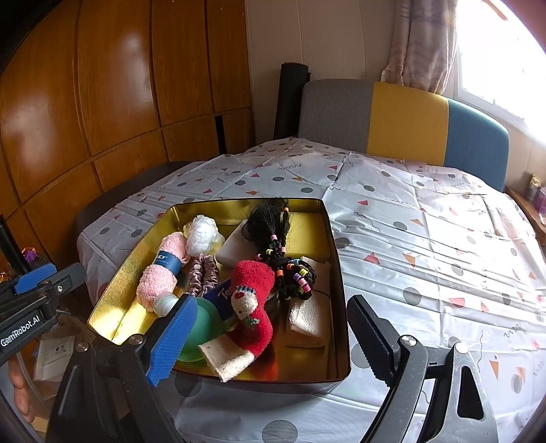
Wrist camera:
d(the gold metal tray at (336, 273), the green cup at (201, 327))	5.9 inches
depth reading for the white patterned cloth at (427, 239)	12.6 inches
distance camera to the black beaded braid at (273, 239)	9.7 inches
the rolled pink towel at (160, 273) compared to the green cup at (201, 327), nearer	The green cup
